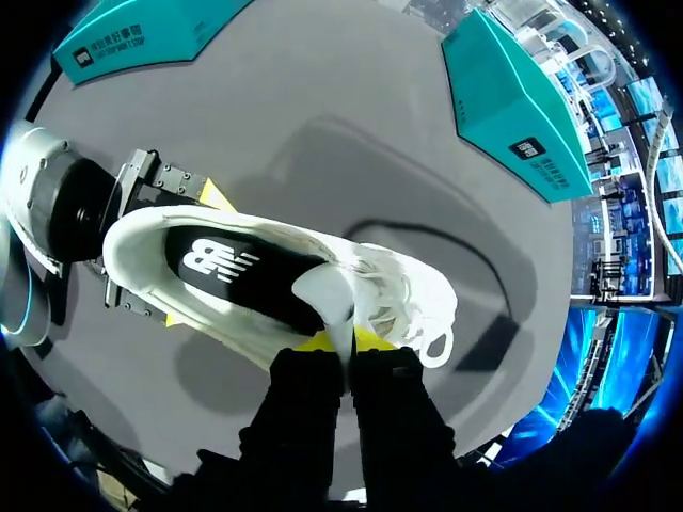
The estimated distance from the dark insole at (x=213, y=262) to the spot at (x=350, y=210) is 142 mm.
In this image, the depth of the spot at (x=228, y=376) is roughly 182 mm.
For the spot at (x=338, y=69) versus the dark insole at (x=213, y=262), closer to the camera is the dark insole at (x=213, y=262).
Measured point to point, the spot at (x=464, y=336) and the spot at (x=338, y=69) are 411 mm apart.
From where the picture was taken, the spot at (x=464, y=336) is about 273 mm away.
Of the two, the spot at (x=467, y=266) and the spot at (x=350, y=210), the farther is the spot at (x=467, y=266).
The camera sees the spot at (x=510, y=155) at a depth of 288 mm.
